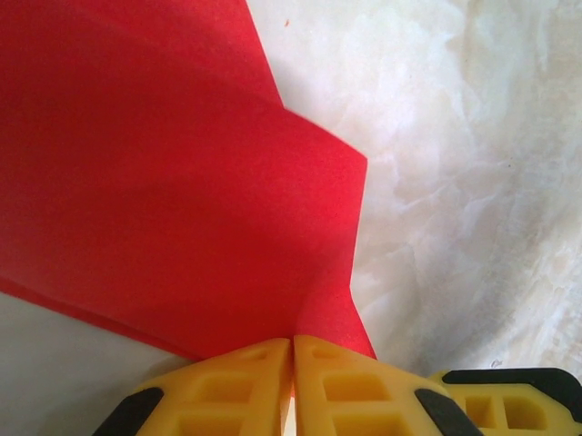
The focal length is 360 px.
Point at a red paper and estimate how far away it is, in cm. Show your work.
Location: (180, 213)
Endpoints: (186, 55), (186, 355)
Size in pixels = 355 - 55 = 300 px
Real size ≈ 5.7 cm
Depth = focal length * real size / size in pixels = 360 * 5.7 / 300 = 6.8 cm
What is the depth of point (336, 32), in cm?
7.5
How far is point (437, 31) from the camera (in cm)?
9.3
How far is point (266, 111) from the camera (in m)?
0.069
